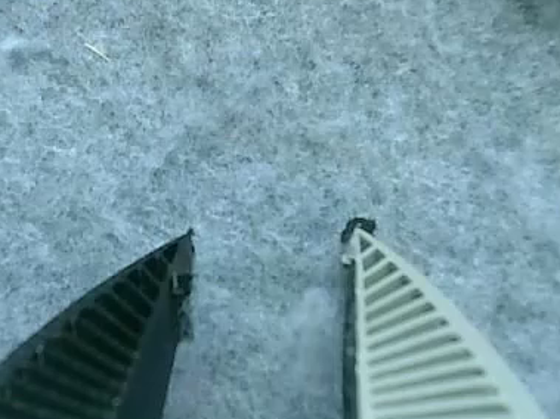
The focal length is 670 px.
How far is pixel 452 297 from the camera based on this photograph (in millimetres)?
134

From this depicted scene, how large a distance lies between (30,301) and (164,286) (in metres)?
0.041

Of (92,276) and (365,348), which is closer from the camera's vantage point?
(365,348)

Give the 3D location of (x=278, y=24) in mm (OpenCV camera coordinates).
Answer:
(0, -38, 134)

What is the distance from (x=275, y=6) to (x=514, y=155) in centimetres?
5.5

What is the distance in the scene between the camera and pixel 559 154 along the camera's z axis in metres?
0.133

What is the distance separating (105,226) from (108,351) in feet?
0.139

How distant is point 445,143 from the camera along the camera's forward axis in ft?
0.439

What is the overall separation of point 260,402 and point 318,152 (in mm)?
51

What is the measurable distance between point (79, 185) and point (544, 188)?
92 mm

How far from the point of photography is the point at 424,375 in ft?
0.311

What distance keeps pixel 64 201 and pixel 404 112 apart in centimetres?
7.2

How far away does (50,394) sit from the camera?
89 millimetres

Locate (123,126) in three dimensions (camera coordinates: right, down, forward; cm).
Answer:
(-3.2, -1.7, 13.5)

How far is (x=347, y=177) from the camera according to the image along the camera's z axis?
0.134 meters

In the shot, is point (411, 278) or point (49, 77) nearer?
point (411, 278)

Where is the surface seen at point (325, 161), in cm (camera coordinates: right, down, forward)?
(0.9, -1.0, 13.4)

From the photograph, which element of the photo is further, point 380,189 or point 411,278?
point 380,189

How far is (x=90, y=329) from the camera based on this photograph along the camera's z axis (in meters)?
0.101

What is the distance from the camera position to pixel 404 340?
3.99 inches

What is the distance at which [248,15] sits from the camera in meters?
0.134
